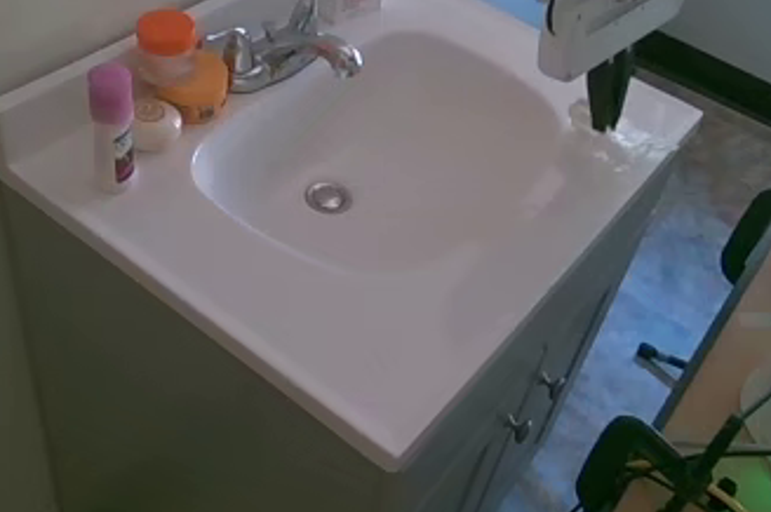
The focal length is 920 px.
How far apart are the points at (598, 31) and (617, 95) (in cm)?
11.1
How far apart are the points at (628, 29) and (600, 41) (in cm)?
4.7
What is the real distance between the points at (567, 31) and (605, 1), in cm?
5.3
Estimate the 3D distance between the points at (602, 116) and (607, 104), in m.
0.017
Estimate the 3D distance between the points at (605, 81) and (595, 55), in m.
0.052
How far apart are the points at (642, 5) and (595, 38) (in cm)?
7.6
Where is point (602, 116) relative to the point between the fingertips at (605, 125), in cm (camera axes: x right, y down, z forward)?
-0.9, -0.8, -2.4
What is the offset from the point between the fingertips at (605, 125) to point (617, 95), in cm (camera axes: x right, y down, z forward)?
0.6, -3.0, -2.4
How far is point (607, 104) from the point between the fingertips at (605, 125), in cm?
4.2
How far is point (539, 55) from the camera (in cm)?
86.8
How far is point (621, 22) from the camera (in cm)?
88.8
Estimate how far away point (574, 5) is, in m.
0.832
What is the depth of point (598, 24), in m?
0.866
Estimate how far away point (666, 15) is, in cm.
94.1
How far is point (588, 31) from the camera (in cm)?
86.0
